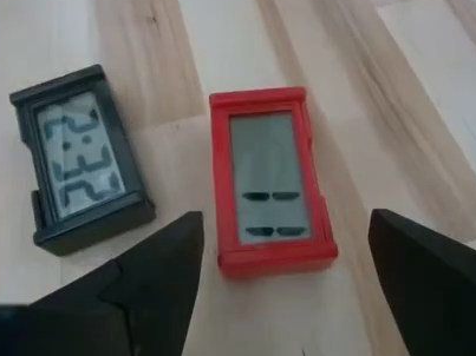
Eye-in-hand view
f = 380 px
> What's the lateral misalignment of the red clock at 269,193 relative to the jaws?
0.6 cm to the left
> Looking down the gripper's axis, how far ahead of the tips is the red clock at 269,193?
approximately 1.6 cm
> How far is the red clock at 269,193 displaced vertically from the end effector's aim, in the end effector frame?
0.3 cm up
